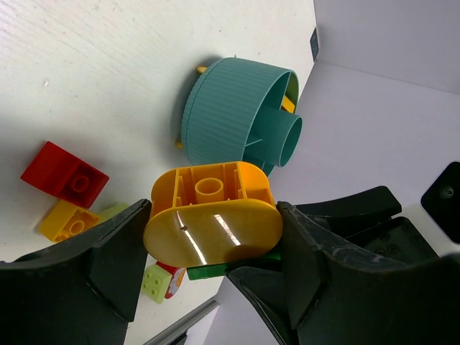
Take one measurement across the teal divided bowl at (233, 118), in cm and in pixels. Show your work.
True span ≈ 13.5 cm
Edge pixels: (185, 107), (301, 123)
Span in the image = sqrt((301 - 185)^2 + (123 - 107)^2) = 117 px
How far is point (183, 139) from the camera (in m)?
0.31
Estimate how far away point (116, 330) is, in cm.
9.8
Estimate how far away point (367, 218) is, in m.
0.19
